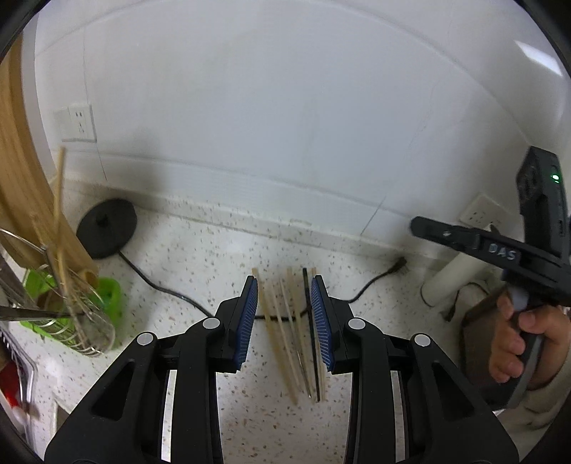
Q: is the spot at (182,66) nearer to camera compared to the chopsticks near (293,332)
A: Yes.
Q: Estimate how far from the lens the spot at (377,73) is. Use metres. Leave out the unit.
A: 0.209
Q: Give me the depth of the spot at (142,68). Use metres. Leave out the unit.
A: 0.214
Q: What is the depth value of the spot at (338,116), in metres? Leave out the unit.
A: 0.267
